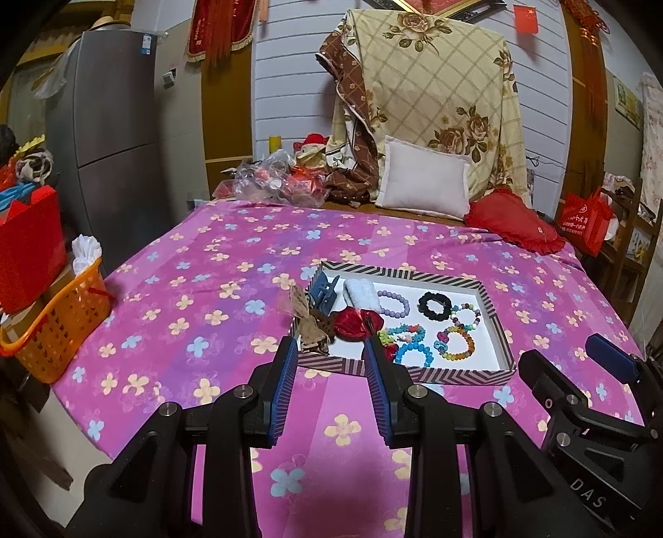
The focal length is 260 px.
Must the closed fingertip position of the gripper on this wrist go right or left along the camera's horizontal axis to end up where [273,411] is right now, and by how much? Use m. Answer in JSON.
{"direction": "left", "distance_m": 0.018}

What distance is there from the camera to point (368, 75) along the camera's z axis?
82.8 cm

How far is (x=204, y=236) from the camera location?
67.0 cm

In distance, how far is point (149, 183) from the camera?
1.076 metres

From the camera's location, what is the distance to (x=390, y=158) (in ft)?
3.419

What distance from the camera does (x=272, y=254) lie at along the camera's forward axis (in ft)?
1.964

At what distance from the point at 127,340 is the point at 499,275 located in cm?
82.6

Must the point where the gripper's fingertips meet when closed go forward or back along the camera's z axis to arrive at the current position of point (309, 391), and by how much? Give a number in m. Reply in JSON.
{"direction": "forward", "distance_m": 0.174}

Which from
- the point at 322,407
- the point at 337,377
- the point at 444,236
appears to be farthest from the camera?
the point at 444,236

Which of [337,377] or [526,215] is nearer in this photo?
[337,377]

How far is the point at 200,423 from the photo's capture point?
0.210 feet

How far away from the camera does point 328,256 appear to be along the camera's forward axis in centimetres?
59.5

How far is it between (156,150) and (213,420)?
5.127ft

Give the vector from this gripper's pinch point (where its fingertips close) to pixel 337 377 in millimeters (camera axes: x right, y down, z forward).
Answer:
(8, 99, 193)

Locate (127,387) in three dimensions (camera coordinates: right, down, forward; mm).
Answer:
(-311, 165, 266)

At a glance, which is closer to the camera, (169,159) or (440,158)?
(440,158)

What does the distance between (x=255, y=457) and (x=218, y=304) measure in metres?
0.291

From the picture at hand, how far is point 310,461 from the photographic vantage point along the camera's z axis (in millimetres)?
225

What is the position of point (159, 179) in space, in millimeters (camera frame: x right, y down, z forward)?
(-993, -567, 1142)

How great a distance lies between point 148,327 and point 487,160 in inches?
52.94

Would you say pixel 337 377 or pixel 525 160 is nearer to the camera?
pixel 337 377

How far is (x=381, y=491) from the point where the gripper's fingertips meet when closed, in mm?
205

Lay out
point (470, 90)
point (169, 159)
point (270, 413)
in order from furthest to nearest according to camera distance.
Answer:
1. point (169, 159)
2. point (470, 90)
3. point (270, 413)

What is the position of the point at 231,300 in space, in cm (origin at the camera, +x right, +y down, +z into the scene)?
(-18.9, 4.2, 45.1)

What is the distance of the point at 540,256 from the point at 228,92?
162.7cm

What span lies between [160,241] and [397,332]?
2.290ft

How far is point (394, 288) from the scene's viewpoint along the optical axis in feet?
1.597
